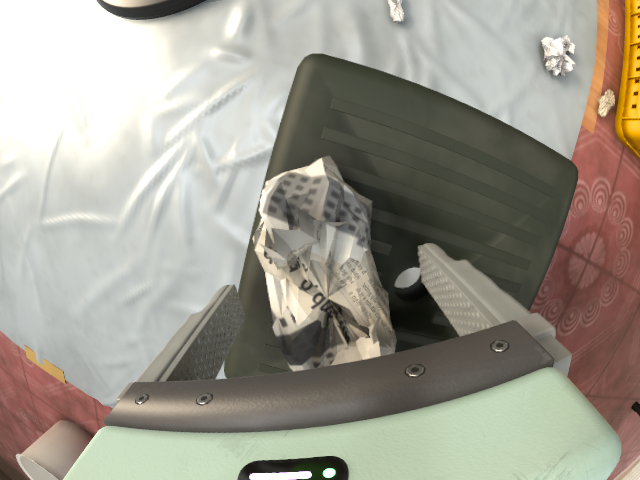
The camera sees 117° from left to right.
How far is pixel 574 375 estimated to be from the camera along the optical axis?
1.717 ft

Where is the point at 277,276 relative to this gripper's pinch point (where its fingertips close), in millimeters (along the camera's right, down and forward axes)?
(-28, -7, -16)

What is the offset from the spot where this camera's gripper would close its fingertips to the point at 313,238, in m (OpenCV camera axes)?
(-0.008, -0.027, -0.036)

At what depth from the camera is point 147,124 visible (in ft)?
1.354

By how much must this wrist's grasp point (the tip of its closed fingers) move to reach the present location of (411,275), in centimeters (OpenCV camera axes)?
(13.5, 2.8, 27.9)

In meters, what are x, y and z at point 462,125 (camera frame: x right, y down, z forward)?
(0.094, -0.076, 0.184)

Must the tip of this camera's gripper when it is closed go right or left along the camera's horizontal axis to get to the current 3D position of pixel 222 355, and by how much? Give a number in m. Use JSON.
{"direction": "left", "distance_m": 0.054}

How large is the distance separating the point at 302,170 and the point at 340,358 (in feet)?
0.349

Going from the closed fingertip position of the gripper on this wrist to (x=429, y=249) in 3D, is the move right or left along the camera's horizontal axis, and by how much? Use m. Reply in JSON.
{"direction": "right", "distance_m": 0.054}

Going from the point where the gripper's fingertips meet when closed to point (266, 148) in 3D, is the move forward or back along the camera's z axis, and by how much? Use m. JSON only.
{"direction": "forward", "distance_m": 0.235}

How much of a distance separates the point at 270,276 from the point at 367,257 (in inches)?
2.15

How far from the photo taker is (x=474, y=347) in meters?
0.064

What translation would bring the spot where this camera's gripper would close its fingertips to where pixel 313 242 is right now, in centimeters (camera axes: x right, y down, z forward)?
(-0.8, -2.5, -3.2)

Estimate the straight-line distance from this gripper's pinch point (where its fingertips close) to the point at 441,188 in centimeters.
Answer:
9.7

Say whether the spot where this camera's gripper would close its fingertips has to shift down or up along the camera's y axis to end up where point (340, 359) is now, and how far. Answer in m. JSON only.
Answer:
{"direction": "down", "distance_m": 0.042}

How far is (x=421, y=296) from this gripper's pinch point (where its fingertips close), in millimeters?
80

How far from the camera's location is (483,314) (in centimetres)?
9.3

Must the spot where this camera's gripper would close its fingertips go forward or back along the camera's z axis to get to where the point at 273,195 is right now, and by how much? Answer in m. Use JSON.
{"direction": "back", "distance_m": 0.031}

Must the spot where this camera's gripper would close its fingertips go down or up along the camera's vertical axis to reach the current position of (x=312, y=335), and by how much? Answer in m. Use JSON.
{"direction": "down", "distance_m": 0.027}

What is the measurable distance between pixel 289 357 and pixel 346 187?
0.103 meters
